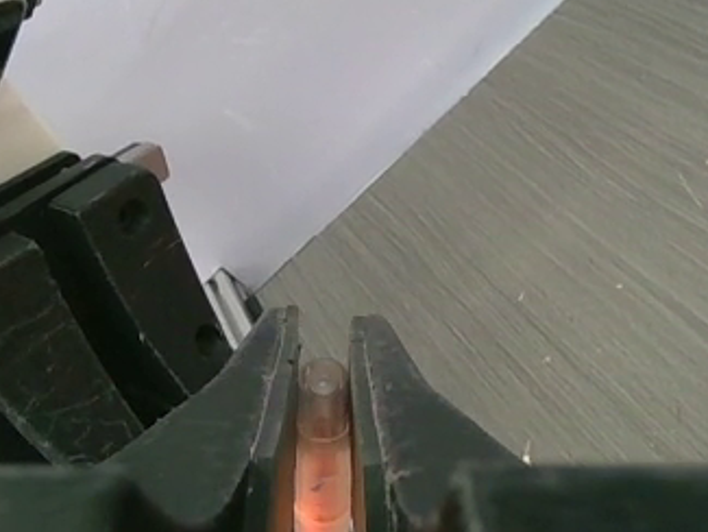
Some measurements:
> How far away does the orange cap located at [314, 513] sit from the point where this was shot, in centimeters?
16cm
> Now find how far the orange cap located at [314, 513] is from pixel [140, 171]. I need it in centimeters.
8cm
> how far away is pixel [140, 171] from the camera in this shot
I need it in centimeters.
18cm
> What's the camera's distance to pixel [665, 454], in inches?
18in
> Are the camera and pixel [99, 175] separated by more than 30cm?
nope
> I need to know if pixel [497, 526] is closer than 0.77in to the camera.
nope
